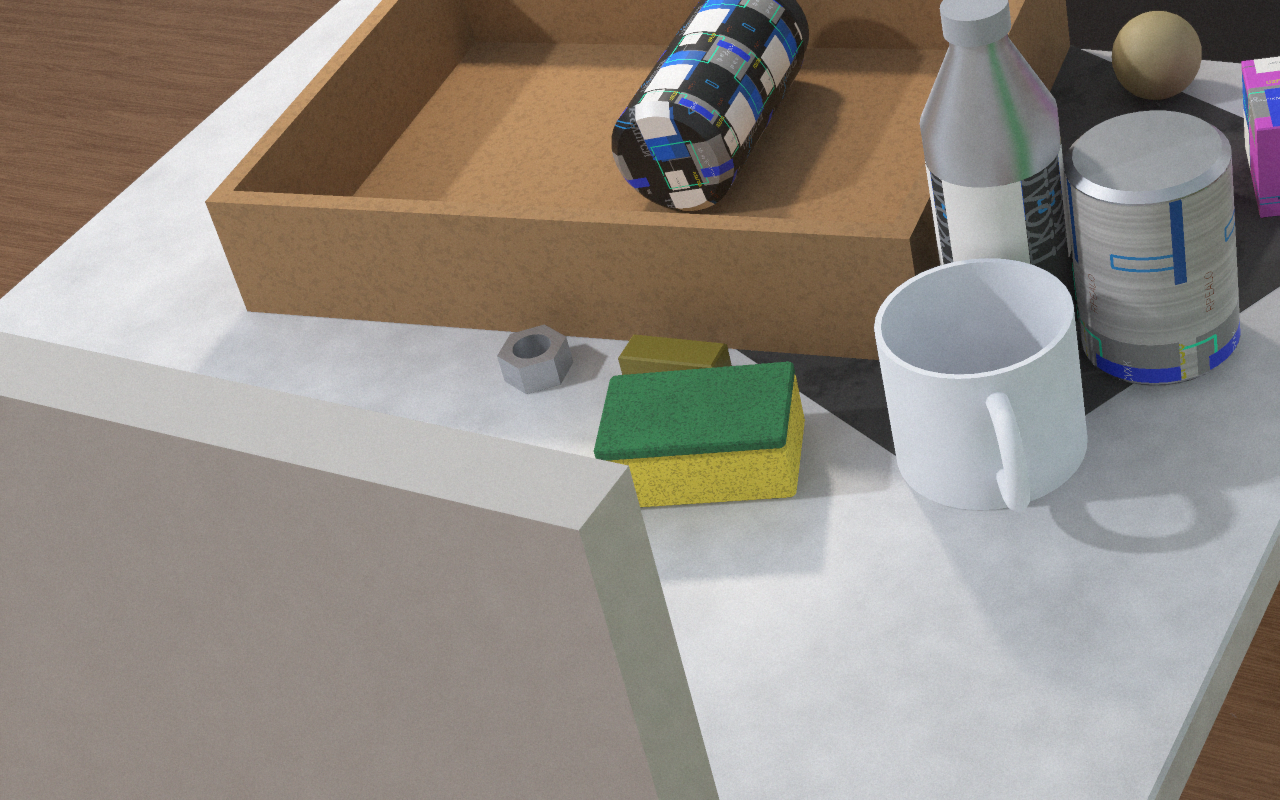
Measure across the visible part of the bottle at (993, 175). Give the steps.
Actual size ≈ 6.1 cm
Edge pixels: (928, 183), (1063, 168)
Size in the image = √((1063 - 928)² + (183 - 168)²) = 136 px
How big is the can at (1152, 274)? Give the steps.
Actual size ≈ 12.7 cm
Edge pixels: (1145, 111), (1158, 385)
Size in the image = √((1158 - 1145)² + (385 - 111)²) = 274 px
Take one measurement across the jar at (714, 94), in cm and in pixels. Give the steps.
Actual size ≈ 7.0 cm
Edge pixels: (658, 61), (766, 126)
Size in the image = √((766 - 658)² + (126 - 61)²) = 126 px
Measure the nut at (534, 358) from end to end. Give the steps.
Actual size ≈ 3.6 cm
Edge pixels: (501, 368), (569, 349)
Size in the image = √((569 - 501)² + (368 - 349)²) = 71 px
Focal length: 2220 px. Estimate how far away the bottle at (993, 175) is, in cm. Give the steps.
Depth = focal length · actual size / size in the image = 2220 · 6.1 / 136 = 99.6 cm
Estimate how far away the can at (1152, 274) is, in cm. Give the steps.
Depth = focal length · actual size / size in the image = 2220 · 12.7 / 274 = 102.9 cm
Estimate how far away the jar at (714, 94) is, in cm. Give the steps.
Depth = focal length · actual size / size in the image = 2220 · 7.0 / 126 = 123.3 cm
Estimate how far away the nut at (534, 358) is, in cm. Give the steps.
Depth = focal length · actual size / size in the image = 2220 · 3.6 / 71 = 112.6 cm
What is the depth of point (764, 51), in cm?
124.4
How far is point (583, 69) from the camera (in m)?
1.386
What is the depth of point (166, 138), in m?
2.734
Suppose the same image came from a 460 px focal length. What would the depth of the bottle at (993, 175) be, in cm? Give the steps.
Depth = focal length · actual size / size in the image = 460 · 6.1 / 136 = 20.6 cm
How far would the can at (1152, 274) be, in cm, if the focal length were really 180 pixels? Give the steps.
Depth = focal length · actual size / size in the image = 180 · 12.7 / 274 = 8.3 cm
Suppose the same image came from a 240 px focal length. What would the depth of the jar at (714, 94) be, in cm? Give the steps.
Depth = focal length · actual size / size in the image = 240 · 7.0 / 126 = 13.3 cm
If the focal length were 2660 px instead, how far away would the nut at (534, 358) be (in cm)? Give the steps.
Depth = focal length · actual size / size in the image = 2660 · 3.6 / 71 = 134.9 cm
